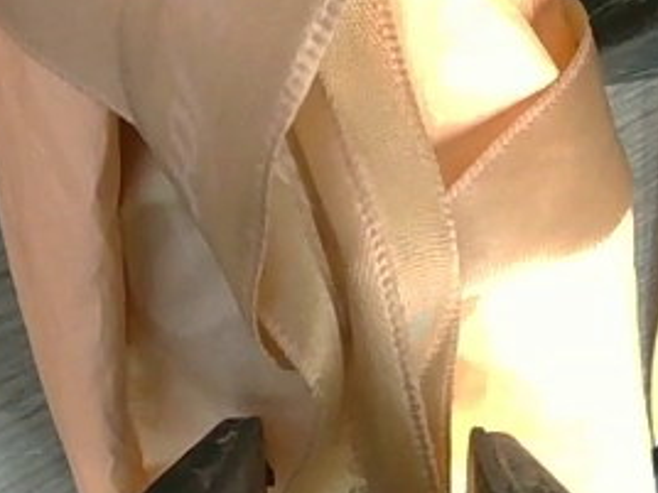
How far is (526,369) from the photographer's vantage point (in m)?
0.150

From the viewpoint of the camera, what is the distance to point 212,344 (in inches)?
5.68

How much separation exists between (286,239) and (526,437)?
0.198 feet

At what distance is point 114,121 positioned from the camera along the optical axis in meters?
0.137

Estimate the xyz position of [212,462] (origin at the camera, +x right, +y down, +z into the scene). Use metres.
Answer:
(-0.013, 0.025, 0.120)

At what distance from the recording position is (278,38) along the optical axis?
0.101 meters

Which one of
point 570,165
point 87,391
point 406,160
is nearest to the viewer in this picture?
point 406,160

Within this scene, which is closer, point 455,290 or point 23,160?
point 455,290

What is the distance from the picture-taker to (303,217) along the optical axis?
0.118 metres

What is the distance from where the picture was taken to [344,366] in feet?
0.411

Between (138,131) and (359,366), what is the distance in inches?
1.49

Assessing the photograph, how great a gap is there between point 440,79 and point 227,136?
27 mm

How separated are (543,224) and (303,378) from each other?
1.48 inches

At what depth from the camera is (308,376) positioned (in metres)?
0.126

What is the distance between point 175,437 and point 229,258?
0.166ft

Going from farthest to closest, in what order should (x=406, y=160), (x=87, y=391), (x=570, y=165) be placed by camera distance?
(x=87, y=391)
(x=570, y=165)
(x=406, y=160)

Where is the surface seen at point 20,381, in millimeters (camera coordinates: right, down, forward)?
(-52, 23, 180)

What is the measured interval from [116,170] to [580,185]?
0.200 feet

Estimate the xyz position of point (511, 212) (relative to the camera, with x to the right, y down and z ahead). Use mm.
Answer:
(23, -4, 133)

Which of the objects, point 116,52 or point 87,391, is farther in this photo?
point 87,391

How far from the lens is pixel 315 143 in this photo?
113 mm

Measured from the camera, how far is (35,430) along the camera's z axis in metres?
0.185

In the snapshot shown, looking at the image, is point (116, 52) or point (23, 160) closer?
point (116, 52)
